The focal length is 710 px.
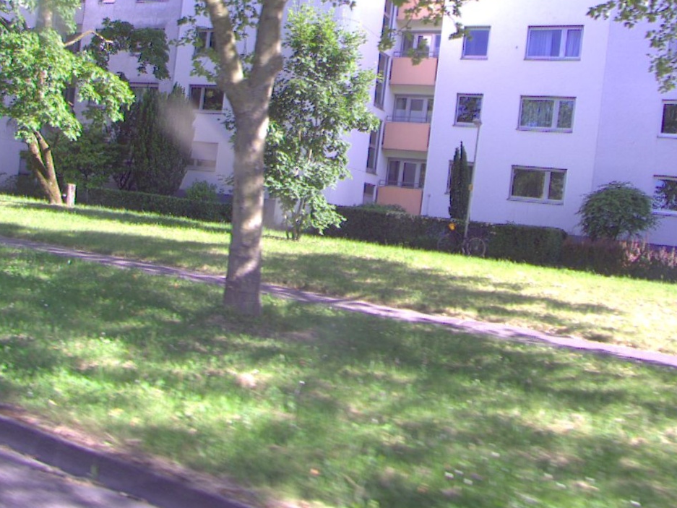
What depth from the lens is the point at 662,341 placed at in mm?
11707

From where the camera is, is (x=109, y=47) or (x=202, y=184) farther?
(x=109, y=47)

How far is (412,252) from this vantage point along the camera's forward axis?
20.7m

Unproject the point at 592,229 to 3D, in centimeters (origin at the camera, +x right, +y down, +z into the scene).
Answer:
(886, -82, 2467)

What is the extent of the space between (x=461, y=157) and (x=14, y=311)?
20.8m

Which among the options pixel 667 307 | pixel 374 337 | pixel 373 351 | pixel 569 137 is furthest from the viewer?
pixel 569 137

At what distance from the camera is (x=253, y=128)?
8.55 meters

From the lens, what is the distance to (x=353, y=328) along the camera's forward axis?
30.6 ft

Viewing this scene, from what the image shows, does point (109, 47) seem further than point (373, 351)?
Yes

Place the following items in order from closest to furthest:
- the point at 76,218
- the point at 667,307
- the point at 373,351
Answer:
the point at 373,351 → the point at 667,307 → the point at 76,218

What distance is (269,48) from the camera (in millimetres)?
8512

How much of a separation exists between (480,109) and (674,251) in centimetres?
1065

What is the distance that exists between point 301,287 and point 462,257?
8235 mm

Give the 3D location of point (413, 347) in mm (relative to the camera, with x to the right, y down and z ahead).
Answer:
(900, 1068, 8520)

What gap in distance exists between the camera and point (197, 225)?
24238mm

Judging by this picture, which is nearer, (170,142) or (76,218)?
(76,218)

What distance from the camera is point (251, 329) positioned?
8.41 m

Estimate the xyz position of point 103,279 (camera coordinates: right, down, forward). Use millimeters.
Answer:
(-3550, 364, 10910)

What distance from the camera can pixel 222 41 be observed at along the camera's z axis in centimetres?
830

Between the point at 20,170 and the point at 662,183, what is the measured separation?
3294cm

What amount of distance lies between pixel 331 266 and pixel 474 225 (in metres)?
9.47

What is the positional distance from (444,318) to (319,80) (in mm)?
10591

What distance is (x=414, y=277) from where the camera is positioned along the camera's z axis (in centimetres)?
1578
